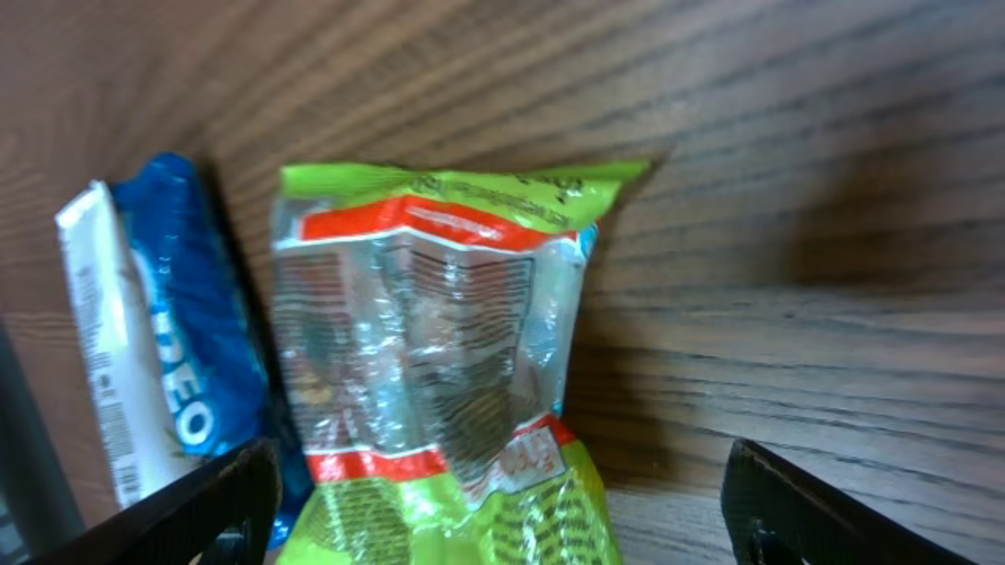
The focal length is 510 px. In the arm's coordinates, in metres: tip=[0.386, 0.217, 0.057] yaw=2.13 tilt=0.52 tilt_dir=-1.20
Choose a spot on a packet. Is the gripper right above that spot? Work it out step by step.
Packet: pixel (431, 258)
Spot straight below the gripper: (607, 335)
Offset right in the image ≈ -0.034 m
Offset up in the image ≈ 0.028 m
Image right, in the arm's axes = (cos(yaw), sin(yaw)) = (cos(2.13), sin(2.13)) = (-0.531, 0.848)
Image up, in the arm's axes = (-sin(yaw), cos(yaw)) = (-0.848, -0.531)
Move = offset right × image right + offset up × image up = -0.034 × (-0.531, 0.848) + 0.028 × (-0.848, -0.531) = (-0.006, -0.044) m
Target = tip + move = (0.386, 0.217) + (-0.006, -0.044) = (0.380, 0.173) m
Length of the move = √((-0.006)² + (-0.044)²) = 0.044 m
Lined up (within 0.02 m)? 0.044 ≥ 0.02, so no
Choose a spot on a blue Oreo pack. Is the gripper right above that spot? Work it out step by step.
Blue Oreo pack: pixel (214, 379)
Spot straight below the gripper: (607, 335)
Offset right in the image ≈ -0.157 m
Offset up in the image ≈ -0.046 m
Image right, in the arm's axes = (cos(yaw), sin(yaw)) = (cos(2.13), sin(2.13)) = (-0.531, 0.848)
Image up, in the arm's axes = (-sin(yaw), cos(yaw)) = (-0.848, -0.531)
Move = offset right × image right + offset up × image up = -0.157 × (-0.531, 0.848) + (-0.046) × (-0.848, -0.531) = (0.122, -0.109) m
Target = tip + move = (0.386, 0.217) + (0.122, -0.109) = (0.508, 0.108) m
Length of the move = √(0.122² + (-0.109)²) = 0.164 m
Lined up (within 0.02 m)? 0.164 ≥ 0.02, so no
